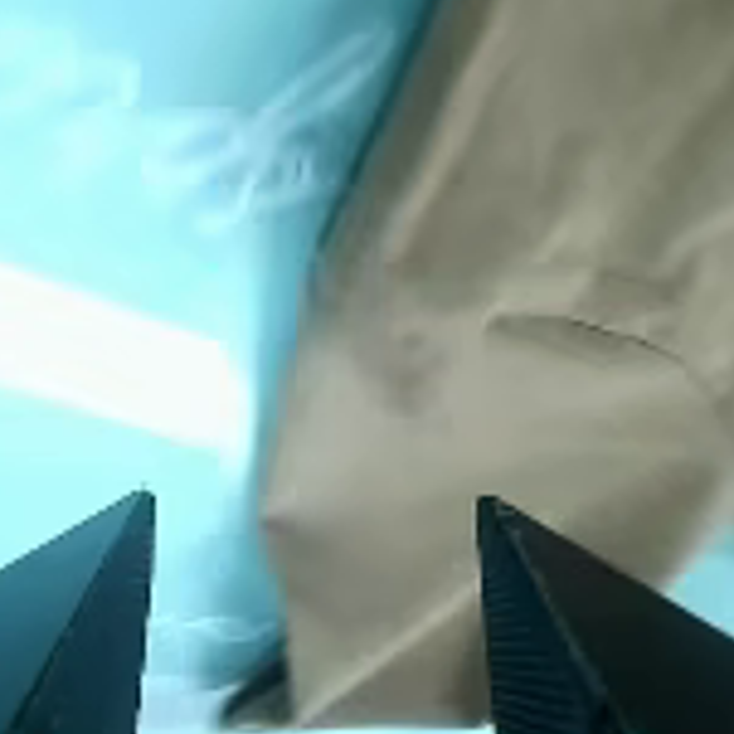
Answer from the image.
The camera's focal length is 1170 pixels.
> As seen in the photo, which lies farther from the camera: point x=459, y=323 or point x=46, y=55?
Point x=459, y=323.
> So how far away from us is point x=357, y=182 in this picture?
22.2 cm.
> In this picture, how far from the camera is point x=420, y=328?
25.2 cm.
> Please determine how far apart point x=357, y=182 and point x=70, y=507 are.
9.3 cm.
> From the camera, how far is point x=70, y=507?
24.7 cm.
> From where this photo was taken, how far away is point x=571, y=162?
23.9 cm.
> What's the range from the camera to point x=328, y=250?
23.0 cm.
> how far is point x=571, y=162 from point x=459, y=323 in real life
4.2 cm.
